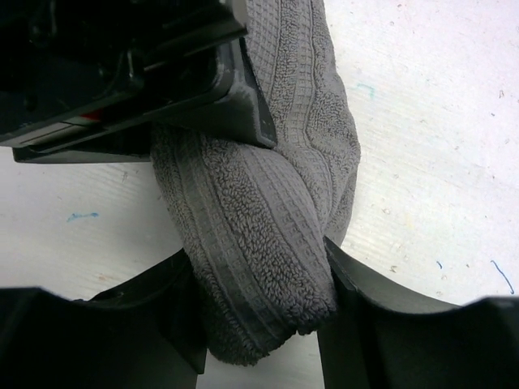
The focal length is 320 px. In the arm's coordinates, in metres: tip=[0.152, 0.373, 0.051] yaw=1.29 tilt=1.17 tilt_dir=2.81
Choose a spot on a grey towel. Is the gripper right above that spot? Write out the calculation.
Grey towel: at (253, 210)
Going straight down, the gripper lands at: (263, 237)
Gap right in the image ≈ -0.008 m
Gap up in the image ≈ 0.000 m
Image right, in the arm's axes = (cos(yaw), sin(yaw)) = (cos(1.29), sin(1.29)) = (0.277, 0.961)
Image up, in the arm's axes = (-sin(yaw), cos(yaw)) = (-0.961, 0.277)
Move = gap right × image right + gap up × image up = -0.008 × (0.277, 0.961) + 0.000 × (-0.961, 0.277) = (-0.002, -0.008) m
Goal = tip + move = (0.152, 0.373) + (-0.002, -0.008) = (0.150, 0.365) m
Distance to move = √((-0.002)² + (-0.008)²) = 0.008 m
Lined up (within 0.02 m)? 0.008 < 0.02, so yes
